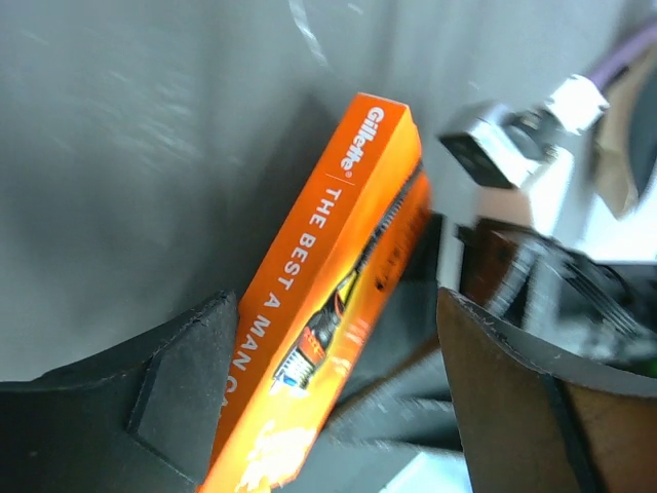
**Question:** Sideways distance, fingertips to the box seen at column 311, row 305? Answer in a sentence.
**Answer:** For the fingers to line up with the box, the hand should shift 0.9 cm to the left.

